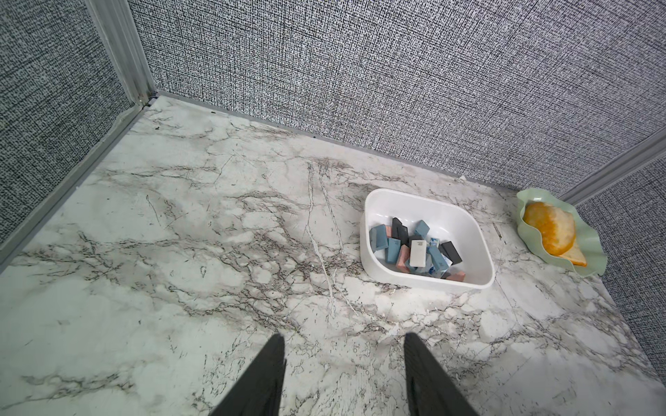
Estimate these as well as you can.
Does the end effector need a leftward or rightward shift to align with the white storage box near (415, 205)?
right
Estimate how much forward motion is left before the fingertips draw even with the white storage box near (415, 205).
approx. 36.0 cm
